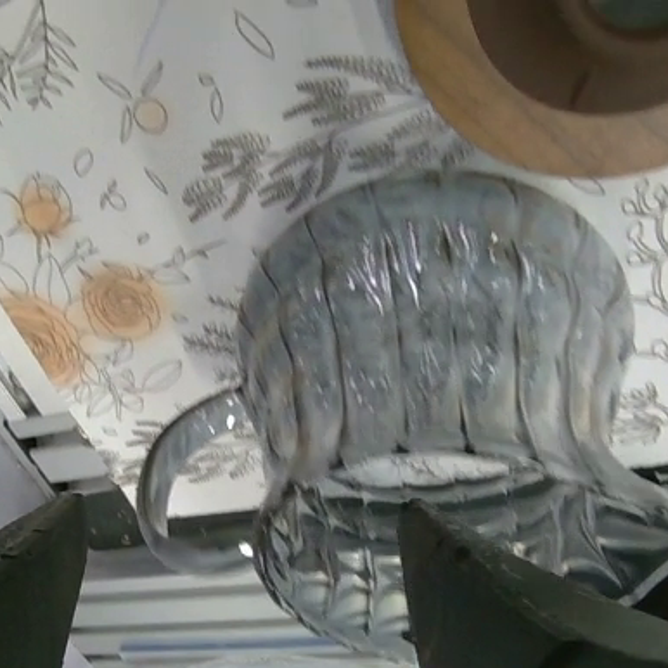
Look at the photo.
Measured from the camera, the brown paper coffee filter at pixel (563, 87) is 14.8 centimetres away.
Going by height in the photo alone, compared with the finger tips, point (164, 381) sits higher.
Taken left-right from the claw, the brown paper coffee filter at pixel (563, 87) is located 7.1 centimetres right.
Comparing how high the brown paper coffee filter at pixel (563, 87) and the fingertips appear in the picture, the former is higher.
